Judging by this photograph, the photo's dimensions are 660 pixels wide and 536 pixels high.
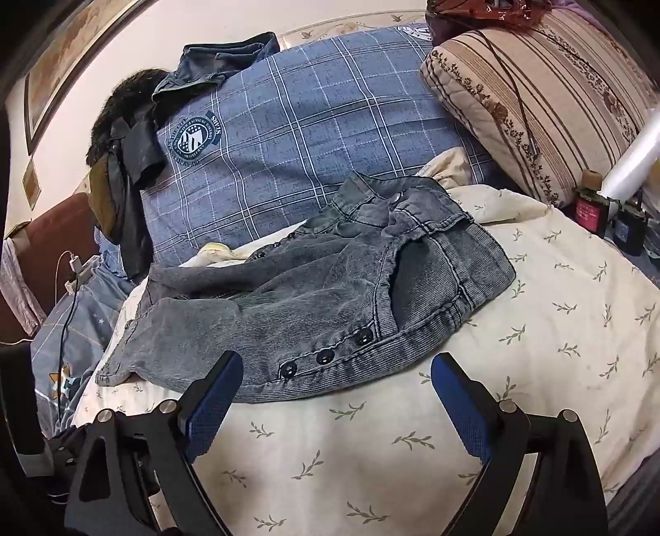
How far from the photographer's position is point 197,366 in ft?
0.794

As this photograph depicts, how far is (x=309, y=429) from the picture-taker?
0.552ft

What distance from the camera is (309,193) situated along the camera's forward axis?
468mm

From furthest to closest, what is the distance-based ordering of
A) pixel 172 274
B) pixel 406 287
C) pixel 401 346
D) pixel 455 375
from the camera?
pixel 172 274, pixel 406 287, pixel 401 346, pixel 455 375

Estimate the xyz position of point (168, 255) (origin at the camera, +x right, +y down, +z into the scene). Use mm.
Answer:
(-418, -67, 539)

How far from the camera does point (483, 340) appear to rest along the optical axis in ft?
0.568

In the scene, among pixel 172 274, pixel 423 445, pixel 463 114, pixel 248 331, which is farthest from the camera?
pixel 172 274

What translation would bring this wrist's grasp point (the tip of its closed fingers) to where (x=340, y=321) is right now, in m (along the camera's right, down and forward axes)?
(0.004, -0.003, 0.083)

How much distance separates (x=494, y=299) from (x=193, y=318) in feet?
1.071

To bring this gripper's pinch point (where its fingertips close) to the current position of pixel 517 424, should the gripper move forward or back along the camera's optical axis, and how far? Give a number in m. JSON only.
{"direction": "back", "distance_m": 0.073}

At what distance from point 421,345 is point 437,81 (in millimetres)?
388

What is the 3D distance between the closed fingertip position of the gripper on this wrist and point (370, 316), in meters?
0.067

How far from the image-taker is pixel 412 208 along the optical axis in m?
0.233

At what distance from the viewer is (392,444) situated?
0.463 feet

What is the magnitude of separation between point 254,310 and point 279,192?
0.310m

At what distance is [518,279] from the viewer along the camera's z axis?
0.653 feet

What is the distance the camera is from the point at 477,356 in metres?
0.166

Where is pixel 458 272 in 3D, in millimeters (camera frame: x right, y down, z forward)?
(105, -7, 196)

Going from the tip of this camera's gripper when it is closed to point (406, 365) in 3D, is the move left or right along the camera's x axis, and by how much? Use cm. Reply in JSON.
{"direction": "right", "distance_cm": 5.1}

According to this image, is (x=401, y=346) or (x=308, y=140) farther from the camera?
(x=308, y=140)

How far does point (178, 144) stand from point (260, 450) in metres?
0.638

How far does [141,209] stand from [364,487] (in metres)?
0.745

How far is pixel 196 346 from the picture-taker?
0.844 ft

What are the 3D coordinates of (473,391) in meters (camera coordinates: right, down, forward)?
(0.051, 0.041, 0.077)

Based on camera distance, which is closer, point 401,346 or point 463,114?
point 401,346

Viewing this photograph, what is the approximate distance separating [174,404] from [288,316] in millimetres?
161

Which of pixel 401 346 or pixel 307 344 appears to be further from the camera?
pixel 307 344
